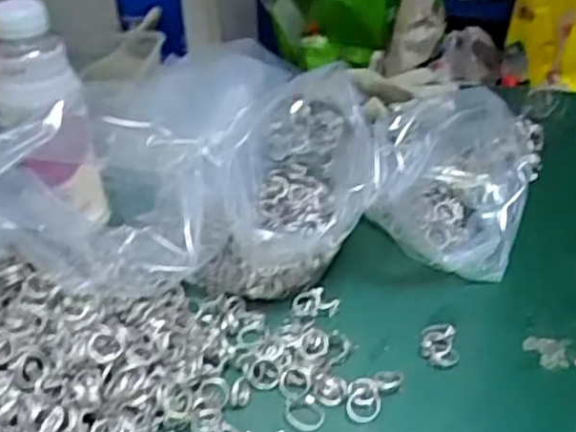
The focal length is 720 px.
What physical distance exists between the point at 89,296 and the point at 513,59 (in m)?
1.491

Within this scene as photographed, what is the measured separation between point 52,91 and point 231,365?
256mm

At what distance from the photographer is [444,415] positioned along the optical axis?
0.455 meters

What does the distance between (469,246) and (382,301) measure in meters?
0.100

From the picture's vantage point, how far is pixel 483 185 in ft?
2.206

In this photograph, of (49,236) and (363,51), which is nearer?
(49,236)

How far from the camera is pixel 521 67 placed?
1.753 meters

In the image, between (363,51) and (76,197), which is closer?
(76,197)

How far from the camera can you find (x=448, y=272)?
57.7cm

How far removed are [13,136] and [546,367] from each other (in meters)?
0.384

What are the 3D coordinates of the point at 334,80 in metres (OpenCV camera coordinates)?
(0.049, -0.140, 0.767)

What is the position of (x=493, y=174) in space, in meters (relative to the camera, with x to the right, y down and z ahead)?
(0.198, -0.039, 0.691)

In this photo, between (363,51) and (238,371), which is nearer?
(238,371)

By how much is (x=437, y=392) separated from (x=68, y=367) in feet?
0.791

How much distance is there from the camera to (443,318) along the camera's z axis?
0.534 m

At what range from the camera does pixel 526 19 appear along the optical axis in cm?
163.1

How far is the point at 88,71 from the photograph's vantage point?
37.24 inches

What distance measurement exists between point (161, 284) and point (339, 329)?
0.433 feet

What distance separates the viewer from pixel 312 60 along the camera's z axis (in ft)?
6.534

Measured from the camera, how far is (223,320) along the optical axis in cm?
54.1

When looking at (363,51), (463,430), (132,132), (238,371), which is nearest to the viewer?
(463,430)

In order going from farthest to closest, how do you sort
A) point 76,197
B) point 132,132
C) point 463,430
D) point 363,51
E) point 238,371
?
point 363,51 > point 76,197 > point 132,132 > point 238,371 > point 463,430

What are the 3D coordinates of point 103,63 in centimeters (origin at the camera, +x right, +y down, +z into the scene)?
(-22.7, -18.7, 92.7)
